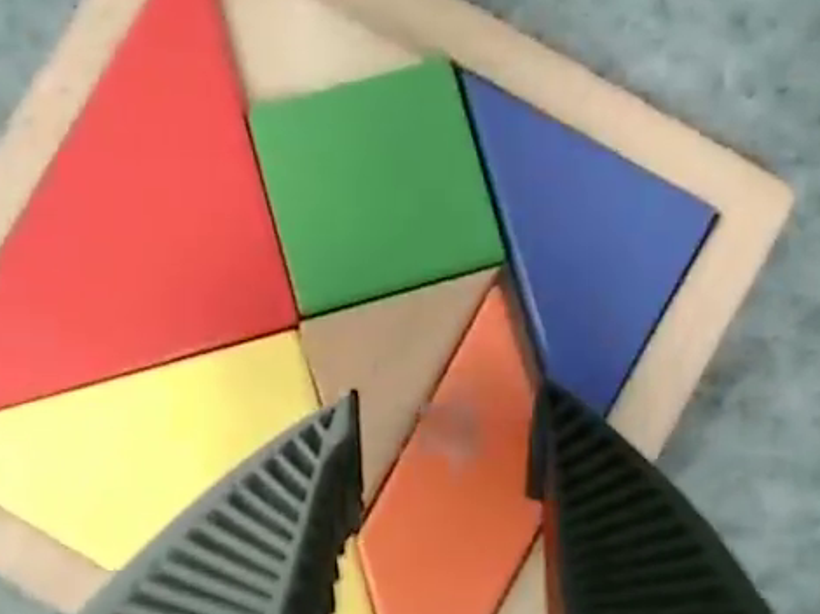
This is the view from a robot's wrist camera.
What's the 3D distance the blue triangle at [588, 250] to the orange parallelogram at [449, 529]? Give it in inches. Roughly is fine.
2
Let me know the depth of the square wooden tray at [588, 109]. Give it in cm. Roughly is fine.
13
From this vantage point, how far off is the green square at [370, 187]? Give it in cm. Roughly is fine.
13
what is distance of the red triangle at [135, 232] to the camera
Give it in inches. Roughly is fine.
5
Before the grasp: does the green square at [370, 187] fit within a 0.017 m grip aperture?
no
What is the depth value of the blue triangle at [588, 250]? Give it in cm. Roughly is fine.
13
